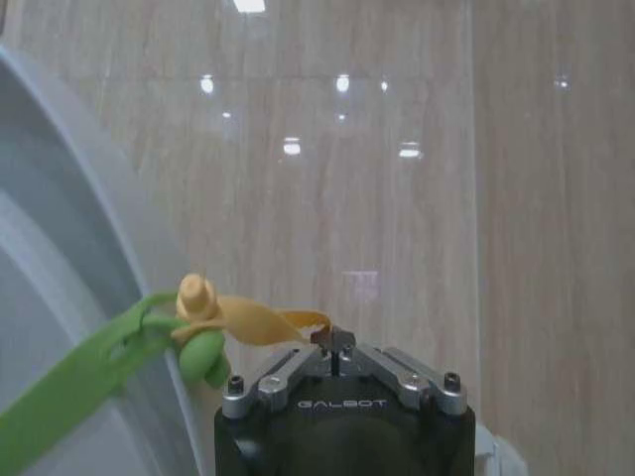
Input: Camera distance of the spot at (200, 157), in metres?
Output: approx. 0.652 metres
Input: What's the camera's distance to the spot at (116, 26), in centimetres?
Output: approx. 69.1 centimetres
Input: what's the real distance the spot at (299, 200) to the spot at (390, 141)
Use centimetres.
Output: approx. 20.0 centimetres
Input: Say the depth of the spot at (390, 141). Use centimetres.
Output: approx. 62.7 centimetres
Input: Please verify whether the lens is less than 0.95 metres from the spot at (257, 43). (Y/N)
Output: Y
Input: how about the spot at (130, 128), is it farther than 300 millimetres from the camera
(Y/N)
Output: Y
